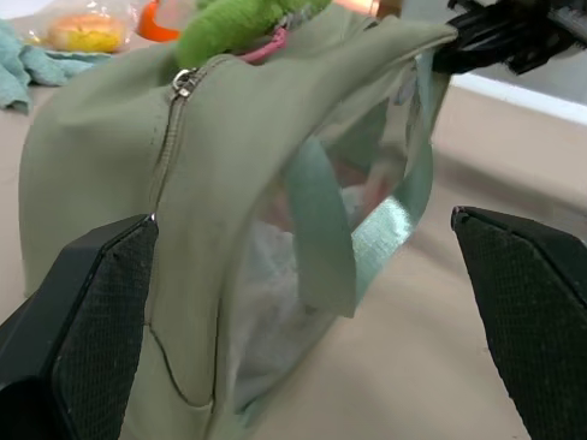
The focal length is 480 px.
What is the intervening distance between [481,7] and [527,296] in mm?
287

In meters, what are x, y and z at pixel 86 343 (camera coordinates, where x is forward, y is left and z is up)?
(0.065, 0.029, -0.017)

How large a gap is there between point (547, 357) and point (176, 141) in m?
0.11

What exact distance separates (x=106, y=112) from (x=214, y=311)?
0.240ft

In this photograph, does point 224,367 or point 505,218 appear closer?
point 505,218

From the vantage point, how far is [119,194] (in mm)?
149

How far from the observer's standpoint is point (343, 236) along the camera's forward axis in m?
0.19

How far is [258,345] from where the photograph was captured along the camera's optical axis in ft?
0.64

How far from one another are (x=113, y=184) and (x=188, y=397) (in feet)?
0.25

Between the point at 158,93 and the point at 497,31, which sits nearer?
the point at 158,93

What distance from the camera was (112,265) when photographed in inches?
3.02

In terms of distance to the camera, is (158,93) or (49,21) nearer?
(158,93)

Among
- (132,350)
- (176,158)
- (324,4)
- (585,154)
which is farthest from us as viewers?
(585,154)

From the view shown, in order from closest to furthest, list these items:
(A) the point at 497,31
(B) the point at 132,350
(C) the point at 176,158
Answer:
(B) the point at 132,350
(C) the point at 176,158
(A) the point at 497,31

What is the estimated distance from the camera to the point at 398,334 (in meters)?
0.27

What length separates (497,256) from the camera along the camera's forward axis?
8.9cm

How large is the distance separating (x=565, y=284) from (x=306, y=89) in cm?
11.1

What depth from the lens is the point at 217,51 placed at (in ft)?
0.55

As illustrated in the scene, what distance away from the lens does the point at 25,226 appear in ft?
0.54

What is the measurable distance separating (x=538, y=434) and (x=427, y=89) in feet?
0.74

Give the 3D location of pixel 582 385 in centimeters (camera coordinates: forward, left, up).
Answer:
(6.7, -3.9, -2.2)

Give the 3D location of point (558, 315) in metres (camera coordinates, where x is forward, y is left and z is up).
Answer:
(0.071, -0.038, -0.014)

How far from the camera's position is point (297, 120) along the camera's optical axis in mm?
150
